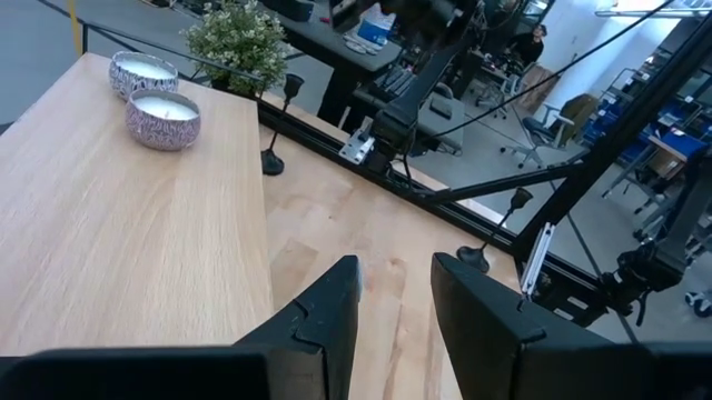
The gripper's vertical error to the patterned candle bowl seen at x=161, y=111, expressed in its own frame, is 0.023 meters up.
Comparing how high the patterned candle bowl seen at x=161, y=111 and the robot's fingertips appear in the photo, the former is higher.
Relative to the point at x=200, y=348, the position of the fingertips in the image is higher.
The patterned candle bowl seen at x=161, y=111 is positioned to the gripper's left.
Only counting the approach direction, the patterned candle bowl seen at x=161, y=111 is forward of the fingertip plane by 0.237 meters.
